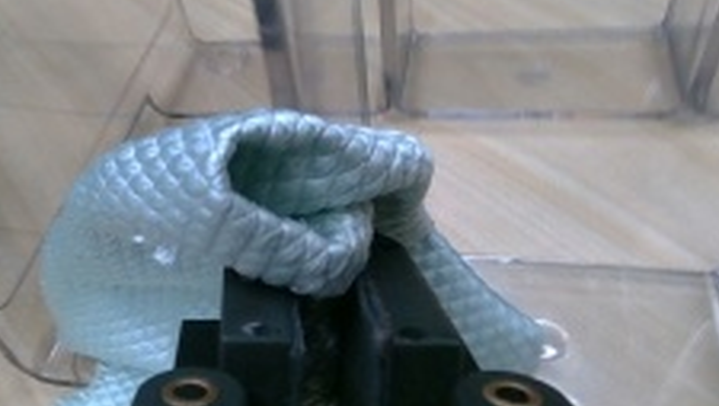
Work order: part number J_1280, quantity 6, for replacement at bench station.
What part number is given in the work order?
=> J_1280
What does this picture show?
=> It shows a black gripper with a folded, pale blue-green textured cloth at its jaws, among clear plastic walls over a light wood-grain surface.
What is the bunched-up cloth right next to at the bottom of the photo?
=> The black gripper jaws
Depth estimate for pixel (x=675, y=151), please. I need it in centimetres. A rough figure will do.
=> Looks like 20 cm.
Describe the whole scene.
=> A black gripper is at the bottom of the view, with a pale blue-green cloth with a scale-like texture bunched up at its jaws. Around it are clear plastic walls, like those of a transparent container or divider. A light wood-grain surface shows through and behind the plastic.
